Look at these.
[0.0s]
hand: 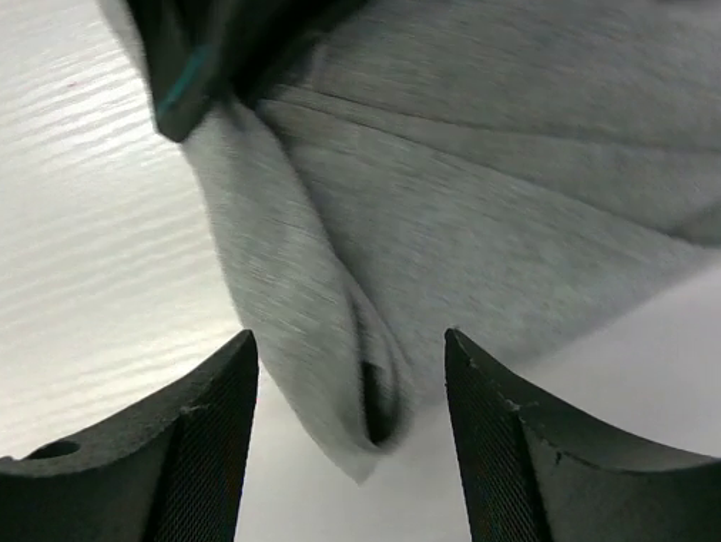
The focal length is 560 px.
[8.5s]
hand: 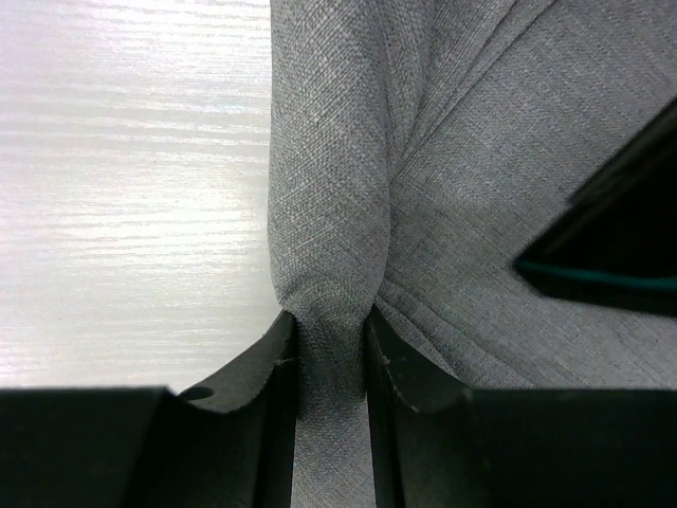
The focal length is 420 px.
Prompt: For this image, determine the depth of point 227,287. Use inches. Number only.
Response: 5.8

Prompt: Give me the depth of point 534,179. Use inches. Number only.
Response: 5.6

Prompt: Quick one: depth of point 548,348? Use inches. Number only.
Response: 6.3

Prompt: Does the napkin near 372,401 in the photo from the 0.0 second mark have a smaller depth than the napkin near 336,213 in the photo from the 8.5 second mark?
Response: No

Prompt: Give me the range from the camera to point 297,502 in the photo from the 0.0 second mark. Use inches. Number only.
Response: 8.1

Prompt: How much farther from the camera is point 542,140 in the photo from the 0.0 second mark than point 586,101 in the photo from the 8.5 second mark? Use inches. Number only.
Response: 2.3

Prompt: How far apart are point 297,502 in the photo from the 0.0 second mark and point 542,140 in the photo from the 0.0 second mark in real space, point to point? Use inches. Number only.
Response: 6.2

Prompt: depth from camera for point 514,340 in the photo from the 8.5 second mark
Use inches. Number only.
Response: 6.3

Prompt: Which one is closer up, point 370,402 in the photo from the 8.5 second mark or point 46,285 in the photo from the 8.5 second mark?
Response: point 370,402 in the photo from the 8.5 second mark

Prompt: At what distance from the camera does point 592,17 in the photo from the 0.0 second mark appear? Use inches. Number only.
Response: 7.6

